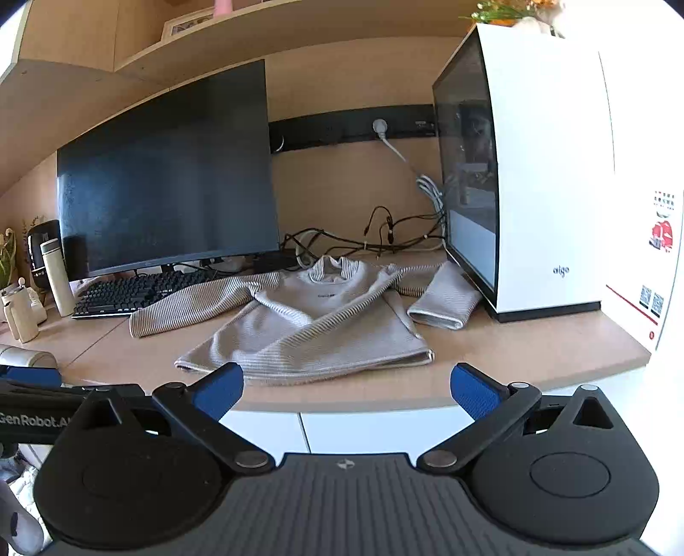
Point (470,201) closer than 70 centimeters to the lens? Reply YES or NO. YES
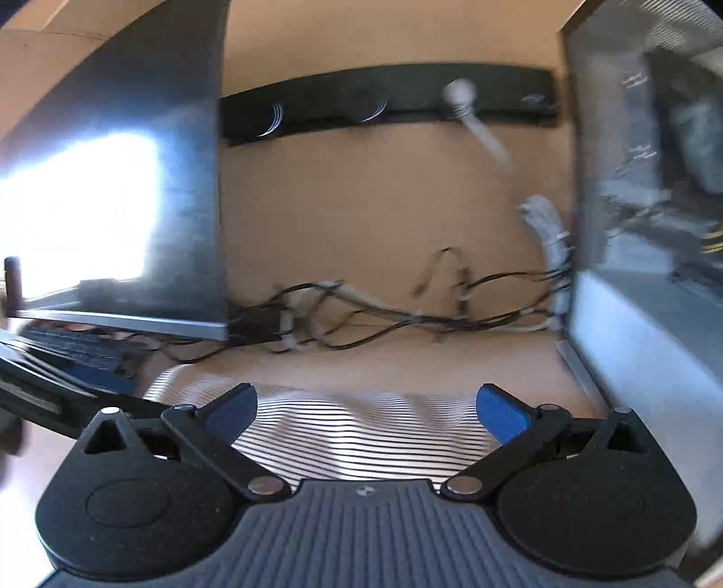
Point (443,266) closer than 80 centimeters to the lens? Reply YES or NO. YES
